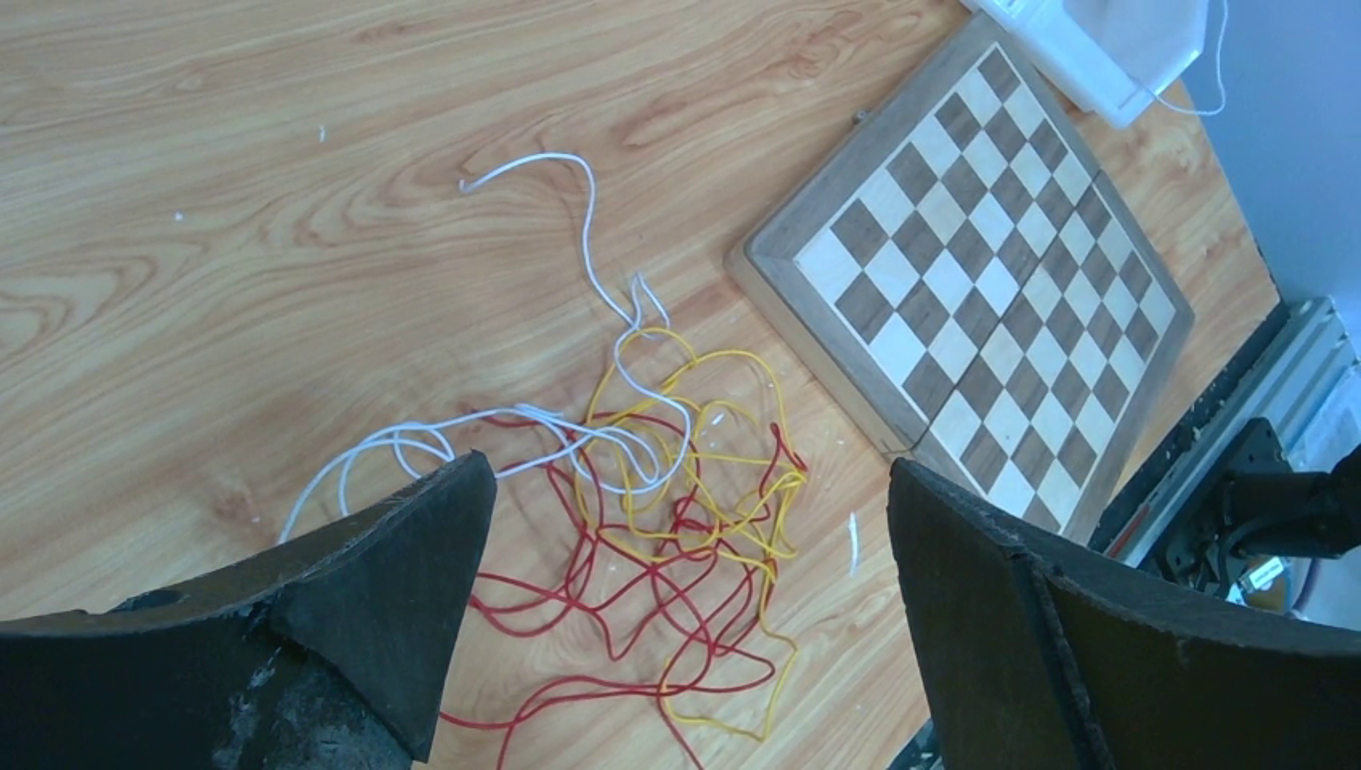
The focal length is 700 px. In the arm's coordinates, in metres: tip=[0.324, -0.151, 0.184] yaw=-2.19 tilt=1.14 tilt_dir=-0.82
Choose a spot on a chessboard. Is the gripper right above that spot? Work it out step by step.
Chessboard: at (952, 271)
Going straight down, the gripper lands at: (522, 503)
Gap right in the image ≈ 0.240 m
Gap up in the image ≈ 0.142 m
Image right, in the arm's axes = (cos(yaw), sin(yaw)) = (cos(-2.19), sin(-2.19)) = (-0.580, -0.814)
Image up, in the arm's axes = (-sin(yaw), cos(yaw)) = (0.814, -0.580)
Move = gap right × image right + gap up × image up = 0.240 × (-0.580, -0.814) + 0.142 × (0.814, -0.580) = (-0.024, -0.278) m
New position = tip + move = (0.324, -0.151) + (-0.024, -0.278) = (0.300, -0.429) m
Distance to move = √((-0.024)² + (-0.278)²) = 0.279 m
Lined up (within 0.02 m)? 0.279 ≥ 0.02, so no
